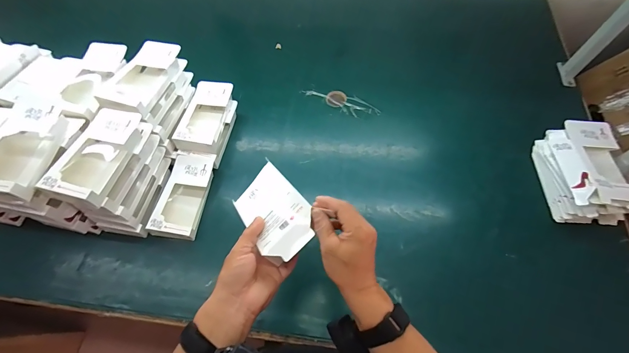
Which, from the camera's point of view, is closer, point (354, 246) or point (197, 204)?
point (354, 246)

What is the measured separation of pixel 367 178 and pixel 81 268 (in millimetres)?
670

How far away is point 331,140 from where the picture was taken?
0.793 metres

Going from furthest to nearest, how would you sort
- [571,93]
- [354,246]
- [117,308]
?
[571,93], [117,308], [354,246]

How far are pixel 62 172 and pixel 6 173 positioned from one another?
94mm

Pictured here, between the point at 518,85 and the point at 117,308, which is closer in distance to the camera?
the point at 117,308

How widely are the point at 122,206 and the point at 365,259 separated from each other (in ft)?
1.611

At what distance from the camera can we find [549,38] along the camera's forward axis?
89.0 cm

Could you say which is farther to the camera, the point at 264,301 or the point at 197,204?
the point at 197,204

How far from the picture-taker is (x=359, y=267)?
0.366 metres

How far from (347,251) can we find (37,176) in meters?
0.544

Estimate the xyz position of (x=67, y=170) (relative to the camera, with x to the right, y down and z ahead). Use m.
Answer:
(-0.467, -0.011, 0.558)

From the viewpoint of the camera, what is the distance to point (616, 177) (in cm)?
62.8

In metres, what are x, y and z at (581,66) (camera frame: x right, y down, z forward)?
(0.708, -0.292, 0.785)

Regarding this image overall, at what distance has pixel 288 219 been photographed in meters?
0.421

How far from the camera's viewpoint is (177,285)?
2.113 ft

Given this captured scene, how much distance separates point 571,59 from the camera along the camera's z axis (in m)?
0.806

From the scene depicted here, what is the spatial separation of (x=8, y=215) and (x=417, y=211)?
36.83 inches

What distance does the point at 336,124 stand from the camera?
2.664ft

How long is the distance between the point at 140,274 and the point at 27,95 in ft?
1.648

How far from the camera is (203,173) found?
708 mm

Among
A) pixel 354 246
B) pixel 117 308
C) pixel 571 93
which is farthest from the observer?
pixel 571 93

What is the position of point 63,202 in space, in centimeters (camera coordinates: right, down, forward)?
(-47.9, 5.0, 56.3)
